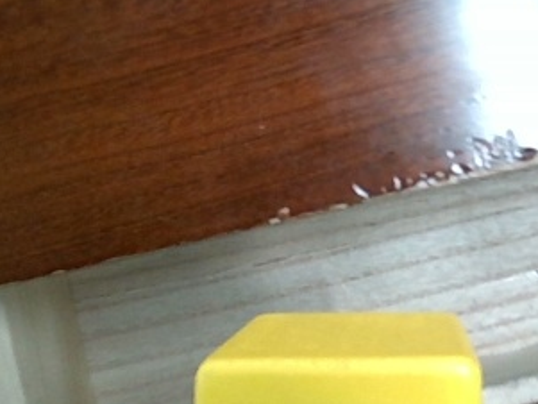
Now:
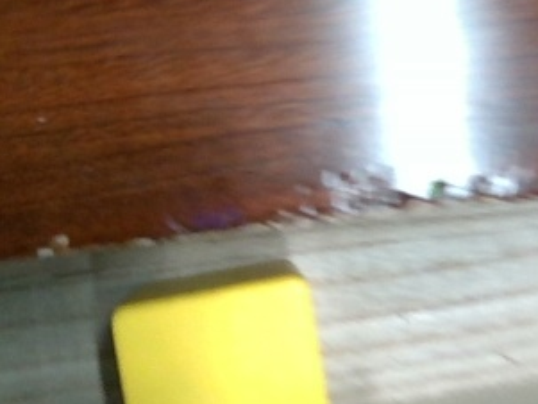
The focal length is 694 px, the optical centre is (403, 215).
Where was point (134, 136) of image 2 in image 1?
[326, 130]
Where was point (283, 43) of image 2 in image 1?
[423, 47]
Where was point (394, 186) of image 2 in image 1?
[518, 144]
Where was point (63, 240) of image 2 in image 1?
[285, 211]
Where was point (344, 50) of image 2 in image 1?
[468, 46]
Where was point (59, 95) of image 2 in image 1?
[272, 108]
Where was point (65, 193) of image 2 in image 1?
[283, 177]
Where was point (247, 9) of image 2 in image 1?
[394, 27]
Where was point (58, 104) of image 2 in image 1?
[271, 115]
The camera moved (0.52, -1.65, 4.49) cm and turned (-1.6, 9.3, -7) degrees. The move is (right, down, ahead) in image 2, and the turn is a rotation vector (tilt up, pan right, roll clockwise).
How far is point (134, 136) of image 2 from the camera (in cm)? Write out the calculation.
Same point in image 1: (326, 130)
Lens distortion: small
Corrected for the turn = (326, 130) rotated by (1.6, -9.3, 7) degrees = (221, 91)
Parallax in x = 221 − 134 = 87 px
Pixels from centre = 221 − 403 = -182 px
Depth = (focal length × move right − pixels from centre × move ahead) ÷ parallax = (694 × 0.52 − (-182) × 4.49) ÷ 87 = (360.88 − (-817.18)) ÷ 87 = 1178.06 ÷ 87 = 13.5 cm
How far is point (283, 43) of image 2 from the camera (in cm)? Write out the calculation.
Same point in image 1: (423, 47)
Lens distortion: small
Corrected for the turn = (423, 47) rotated by (1.6, -9.3, 7) degrees = (332, 22)
Parallax in x = 332 − 283 = 49 px
Pixels from centre = 332 − 403 = -71 px
Depth = (focal length × move right − pixels from centre × move ahead) ÷ parallax = (694 × 0.52 − (-71) × 4.49) ÷ 49 = (360.88 − (-318.79)) ÷ 49 = 679.67 ÷ 49 = 13.9 cm
